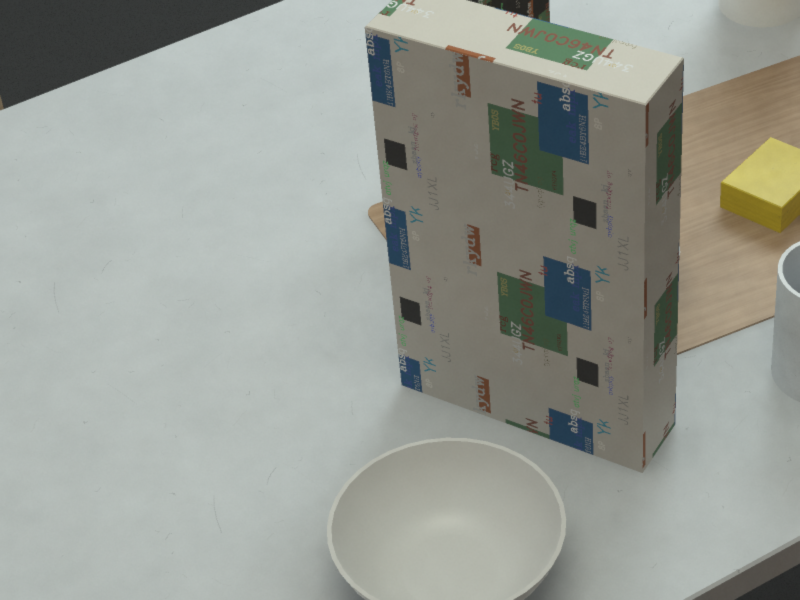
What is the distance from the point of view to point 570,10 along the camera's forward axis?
179.0 cm

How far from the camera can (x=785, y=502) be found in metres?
1.336

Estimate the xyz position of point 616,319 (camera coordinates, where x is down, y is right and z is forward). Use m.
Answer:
(0.013, 0.139, 1.284)

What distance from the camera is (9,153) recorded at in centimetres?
169.3

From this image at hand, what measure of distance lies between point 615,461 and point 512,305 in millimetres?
137

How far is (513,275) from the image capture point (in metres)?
1.310

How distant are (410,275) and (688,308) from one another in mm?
239

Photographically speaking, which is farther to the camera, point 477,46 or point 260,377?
point 260,377

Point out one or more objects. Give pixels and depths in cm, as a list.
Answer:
- bowl (447,523): 133.7 cm

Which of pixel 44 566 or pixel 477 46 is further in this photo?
pixel 44 566

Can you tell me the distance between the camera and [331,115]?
1699 mm

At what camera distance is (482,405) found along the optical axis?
55.55 inches

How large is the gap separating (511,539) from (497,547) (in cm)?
1.1

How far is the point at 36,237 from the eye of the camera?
5.268ft

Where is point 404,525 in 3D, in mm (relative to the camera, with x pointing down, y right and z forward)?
(150, 3, 1333)

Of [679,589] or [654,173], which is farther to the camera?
[679,589]

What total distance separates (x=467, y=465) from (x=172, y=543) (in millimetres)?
206

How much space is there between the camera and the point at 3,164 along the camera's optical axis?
1.682 metres
